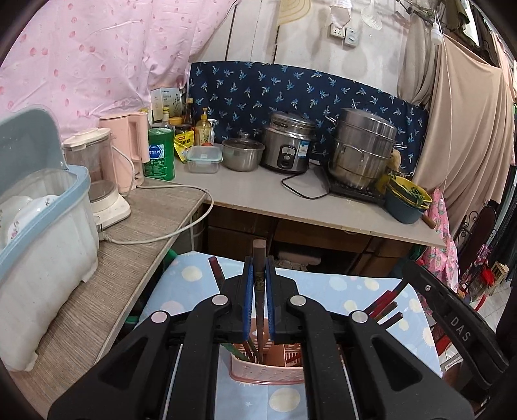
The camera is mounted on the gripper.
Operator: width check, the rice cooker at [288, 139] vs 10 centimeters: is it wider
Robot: yes
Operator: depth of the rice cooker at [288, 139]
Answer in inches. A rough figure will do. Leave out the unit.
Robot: 31
